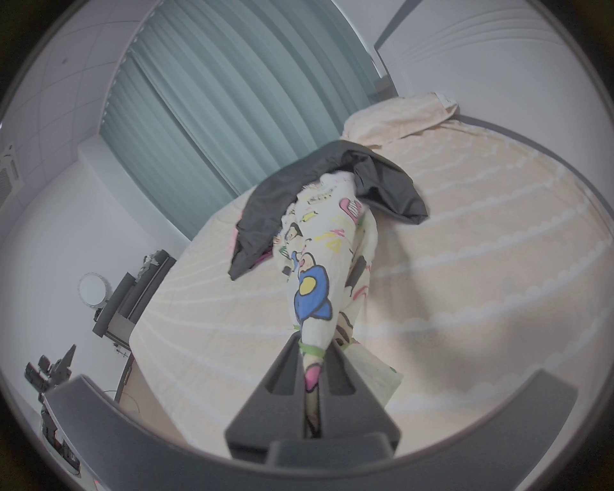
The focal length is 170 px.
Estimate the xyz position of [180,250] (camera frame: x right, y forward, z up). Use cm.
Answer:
(-211.6, 238.0, -7.6)

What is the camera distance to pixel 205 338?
307mm

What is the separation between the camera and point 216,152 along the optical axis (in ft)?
4.69

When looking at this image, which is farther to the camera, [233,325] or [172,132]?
[172,132]

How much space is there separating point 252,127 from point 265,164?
373 millimetres

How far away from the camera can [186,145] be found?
4.507 feet

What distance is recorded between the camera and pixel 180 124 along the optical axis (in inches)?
47.44

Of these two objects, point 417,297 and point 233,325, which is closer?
point 417,297

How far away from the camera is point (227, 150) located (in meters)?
1.41

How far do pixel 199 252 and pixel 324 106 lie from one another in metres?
1.39

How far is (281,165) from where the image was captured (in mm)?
1462

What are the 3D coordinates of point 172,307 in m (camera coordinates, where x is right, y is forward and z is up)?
(-0.555, 0.543, -0.255)

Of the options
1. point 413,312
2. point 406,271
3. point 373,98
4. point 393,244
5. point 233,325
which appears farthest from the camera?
point 373,98

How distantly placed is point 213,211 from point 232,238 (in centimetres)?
169.4

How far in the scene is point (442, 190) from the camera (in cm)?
23.9

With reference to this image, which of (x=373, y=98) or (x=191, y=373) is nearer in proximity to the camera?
(x=191, y=373)

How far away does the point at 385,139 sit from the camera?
481 millimetres

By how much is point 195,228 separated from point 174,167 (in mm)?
997

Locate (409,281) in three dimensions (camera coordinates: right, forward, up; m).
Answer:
(0.125, 0.178, -0.043)

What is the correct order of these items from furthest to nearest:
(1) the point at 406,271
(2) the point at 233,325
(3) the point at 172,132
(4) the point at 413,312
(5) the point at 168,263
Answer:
(5) the point at 168,263
(3) the point at 172,132
(2) the point at 233,325
(1) the point at 406,271
(4) the point at 413,312

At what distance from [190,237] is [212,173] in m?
1.46

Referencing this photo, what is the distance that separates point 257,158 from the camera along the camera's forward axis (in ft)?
4.72

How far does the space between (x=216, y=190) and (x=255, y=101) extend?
1097 mm
